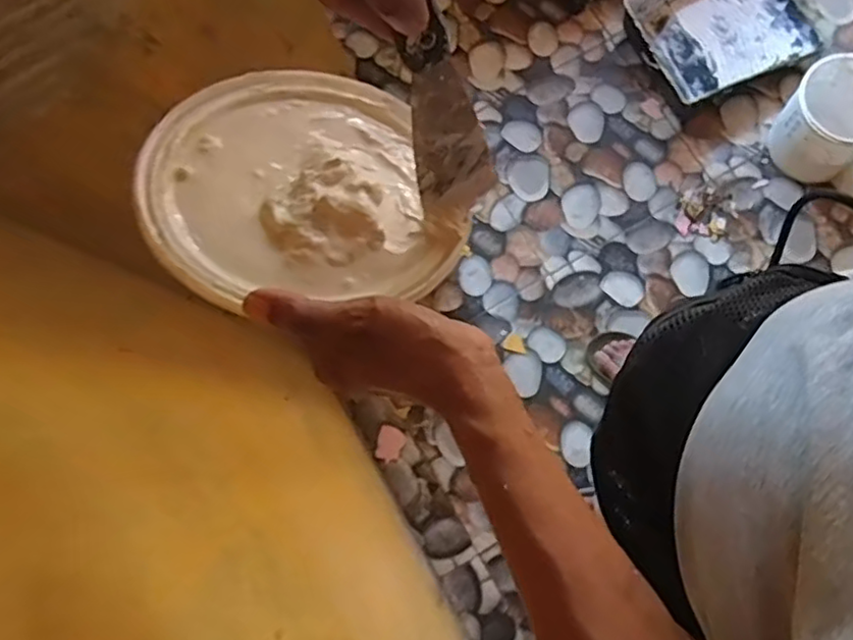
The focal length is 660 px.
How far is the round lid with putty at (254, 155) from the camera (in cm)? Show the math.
Endpoints: (137, 222), (470, 222)
Physical size: about 19.3 cm
Size in the image = 470 - 137 = 333 px
Distance from the camera = focal length * physical size / size in the image = 660 * 19.3 / 333 = 38.3 cm
